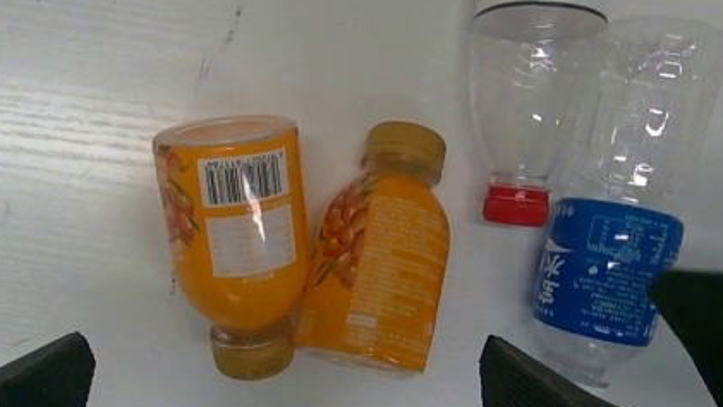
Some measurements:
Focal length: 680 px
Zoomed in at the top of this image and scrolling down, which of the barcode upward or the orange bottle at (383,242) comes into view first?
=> The barcode upward.
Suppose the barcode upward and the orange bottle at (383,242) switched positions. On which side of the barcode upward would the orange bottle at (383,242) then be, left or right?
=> Left.
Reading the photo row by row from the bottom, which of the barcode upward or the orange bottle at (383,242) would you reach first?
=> The orange bottle.
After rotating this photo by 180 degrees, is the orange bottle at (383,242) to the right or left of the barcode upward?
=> Left.
